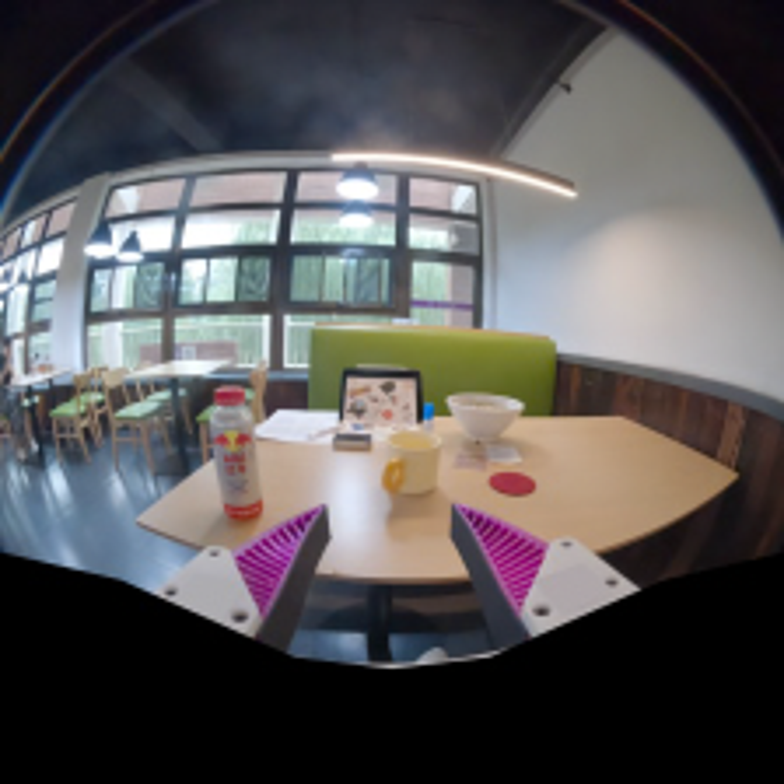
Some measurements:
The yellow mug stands 3.0 inches high.
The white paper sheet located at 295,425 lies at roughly 32.2 inches from the camera.
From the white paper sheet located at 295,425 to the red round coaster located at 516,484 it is 23.2 inches.
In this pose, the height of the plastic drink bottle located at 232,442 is 6.5 inches.
